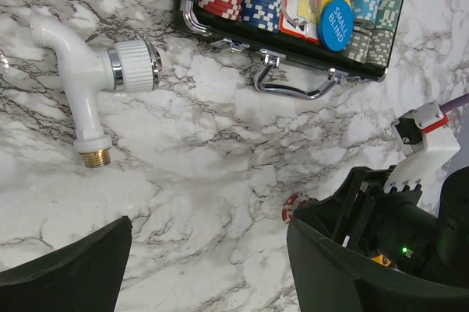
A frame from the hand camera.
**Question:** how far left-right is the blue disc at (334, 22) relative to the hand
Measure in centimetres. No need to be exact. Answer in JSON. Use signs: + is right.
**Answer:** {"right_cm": 12}

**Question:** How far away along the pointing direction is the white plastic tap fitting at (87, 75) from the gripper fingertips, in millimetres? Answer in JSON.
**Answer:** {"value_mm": 119}

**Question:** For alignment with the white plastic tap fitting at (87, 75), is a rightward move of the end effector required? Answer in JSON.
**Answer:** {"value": false}

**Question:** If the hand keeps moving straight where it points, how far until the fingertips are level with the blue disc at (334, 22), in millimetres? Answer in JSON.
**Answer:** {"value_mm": 254}

